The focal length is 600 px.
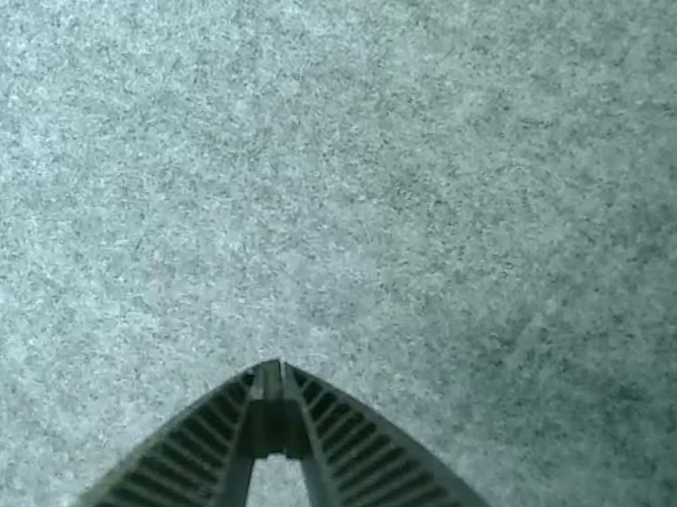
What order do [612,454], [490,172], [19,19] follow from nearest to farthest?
[612,454], [490,172], [19,19]

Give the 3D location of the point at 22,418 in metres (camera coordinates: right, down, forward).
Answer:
(-0.123, 0.064, 0.229)

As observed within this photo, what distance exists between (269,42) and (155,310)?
0.388ft

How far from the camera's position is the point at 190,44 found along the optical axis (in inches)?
9.96

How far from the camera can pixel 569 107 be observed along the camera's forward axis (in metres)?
0.235

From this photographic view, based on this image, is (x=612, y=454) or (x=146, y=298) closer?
(x=612, y=454)

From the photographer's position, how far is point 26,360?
9.20 inches

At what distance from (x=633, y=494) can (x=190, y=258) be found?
0.181 metres

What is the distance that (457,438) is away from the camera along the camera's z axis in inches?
8.48

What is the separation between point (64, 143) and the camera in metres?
0.250

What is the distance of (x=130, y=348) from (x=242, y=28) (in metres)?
0.138

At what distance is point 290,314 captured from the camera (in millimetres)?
229

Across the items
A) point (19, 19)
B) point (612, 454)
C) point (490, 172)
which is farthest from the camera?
point (19, 19)

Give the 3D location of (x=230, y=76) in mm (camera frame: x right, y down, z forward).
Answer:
(-44, -72, 249)

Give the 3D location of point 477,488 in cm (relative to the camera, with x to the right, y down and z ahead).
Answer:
(4.9, 8.3, 21.2)

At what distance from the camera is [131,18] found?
25.8 cm

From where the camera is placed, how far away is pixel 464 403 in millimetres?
217

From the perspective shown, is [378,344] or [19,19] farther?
[19,19]

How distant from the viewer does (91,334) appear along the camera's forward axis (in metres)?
0.234

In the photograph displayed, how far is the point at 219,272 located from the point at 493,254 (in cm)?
10.5

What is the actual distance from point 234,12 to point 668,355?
0.697 ft

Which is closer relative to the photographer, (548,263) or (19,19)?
(548,263)

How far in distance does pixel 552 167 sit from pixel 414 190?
51mm
